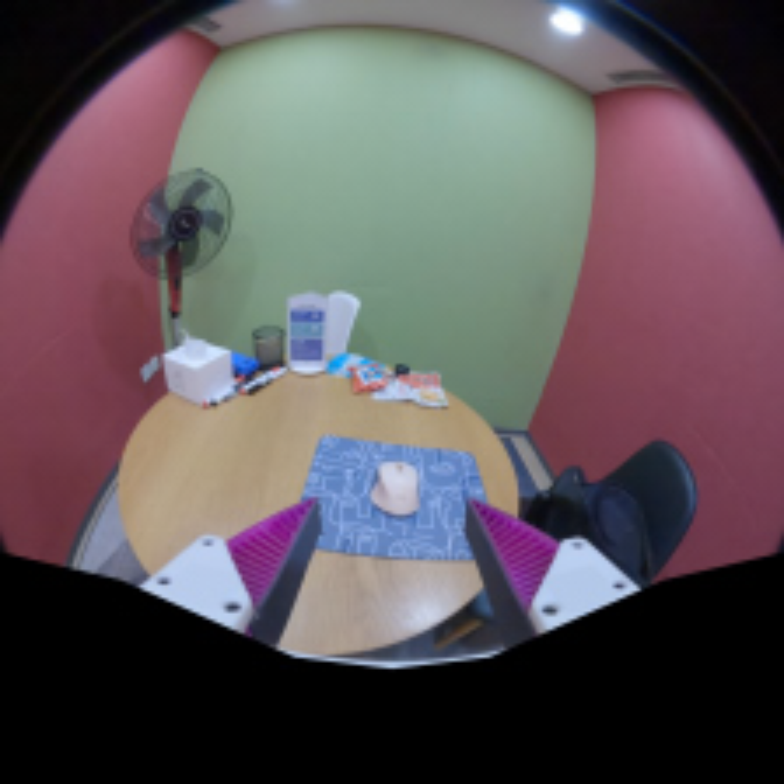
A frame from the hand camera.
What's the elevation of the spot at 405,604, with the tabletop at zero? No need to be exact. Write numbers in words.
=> Zero centimetres
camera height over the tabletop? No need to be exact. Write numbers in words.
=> Thirty-seven centimetres
